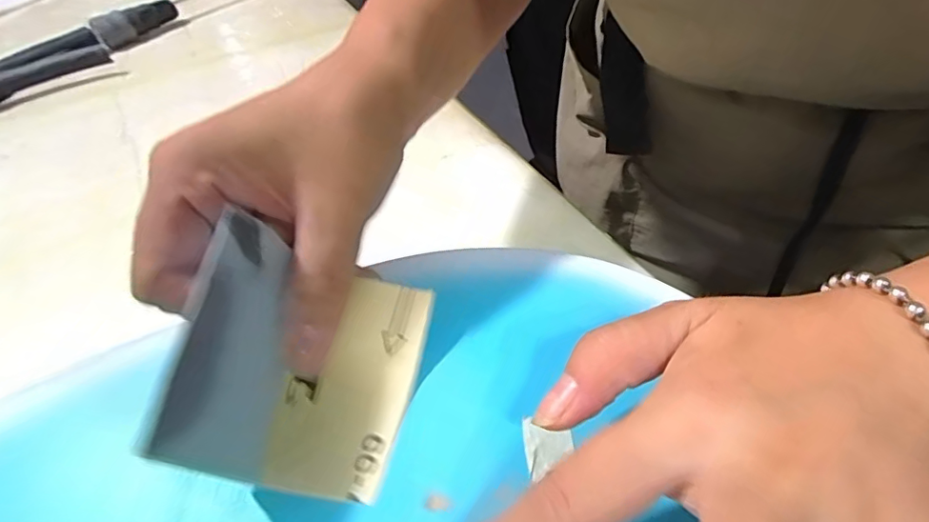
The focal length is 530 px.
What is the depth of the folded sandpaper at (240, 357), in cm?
15.8
